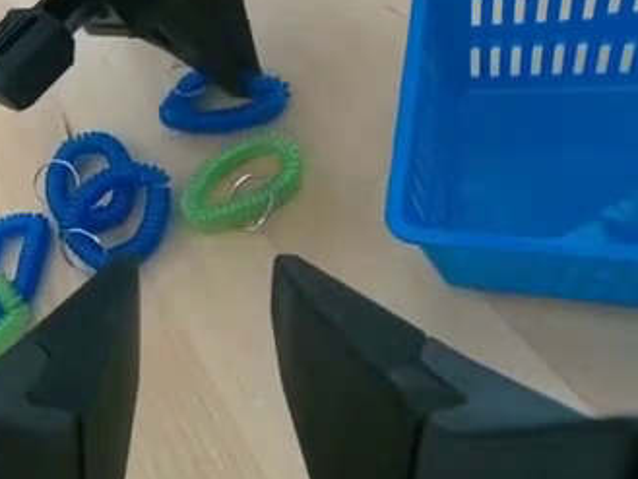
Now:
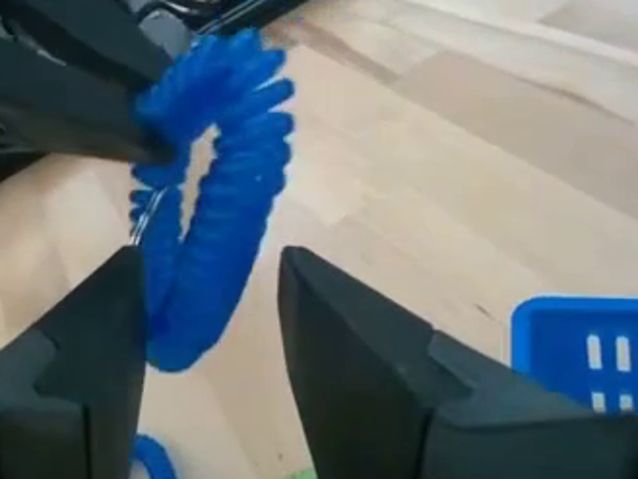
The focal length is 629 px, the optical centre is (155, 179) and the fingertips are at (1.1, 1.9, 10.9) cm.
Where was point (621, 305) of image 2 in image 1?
out of view
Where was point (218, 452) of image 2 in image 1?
[161, 135]
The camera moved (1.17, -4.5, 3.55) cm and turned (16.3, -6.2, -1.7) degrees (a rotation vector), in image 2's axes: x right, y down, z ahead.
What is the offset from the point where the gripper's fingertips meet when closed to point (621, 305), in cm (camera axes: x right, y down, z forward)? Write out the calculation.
Same point in image 1: out of view, so can't triangulate
Estimated depth: about 17.4 cm
Right of the camera = (x - centre x) * depth / focal length = (621 - 155) * 17.4 / 629 = 12.9 cm
Down from the camera = (y - centre y) * depth / focal length = (305 - 179) * 17.4 / 629 = 3.5 cm
Offset = (right, down, depth) - fingertips = (12.9, 3.5, 17.4) - (1.1, 1.9, 10.9) = (11.8, 1.6, 6.5) cm
Would the fingertips close on that exact spot? no
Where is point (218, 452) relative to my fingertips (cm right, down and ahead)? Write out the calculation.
Same point in image 1: (161, 135)
Lens distortion: small
Without the rotation = (161, 135) rotated by (-16.3, 6.2, 1.7) degrees = (229, 318)
Parallax in y = 318 - 452 = -134 px
Pixels from centre = 318 - 179 = 139 px
Depth = (focal length * move down - pixels from centre * move ahead) / parallax = (629 * (-4.5) - 139 * 3.55) / (-134) = (-2830.5 - 493.45) / (-134) = -3323.95 / (-134) = 24.8 cm
Right of the camera = (x - centre x) * depth / focal length = (218 - 155) * 24.8 / 629 = 2.5 cm
Down from the camera = (y - centre y) * depth / focal length = (452 - 179) * 24.8 / 629 = 10.8 cm
Offset = (right, down, depth) - fingertips = (2.5, 10.8, 24.8) - (1.1, 1.9, 10.9) = (1.4, 8.9, 13.9) cm
Would the fingertips close on that exact spot? no
